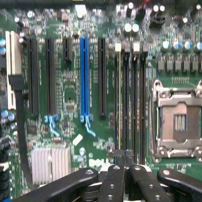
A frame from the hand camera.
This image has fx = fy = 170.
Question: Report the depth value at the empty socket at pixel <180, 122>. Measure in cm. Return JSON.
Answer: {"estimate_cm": 19.6}

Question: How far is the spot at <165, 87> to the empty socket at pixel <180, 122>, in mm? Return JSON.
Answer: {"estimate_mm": 46}

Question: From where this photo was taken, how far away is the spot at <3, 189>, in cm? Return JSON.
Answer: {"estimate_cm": 20.7}

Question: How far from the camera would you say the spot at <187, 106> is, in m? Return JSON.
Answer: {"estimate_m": 0.195}

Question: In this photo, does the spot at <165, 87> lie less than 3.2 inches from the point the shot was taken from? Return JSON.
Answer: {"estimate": false}

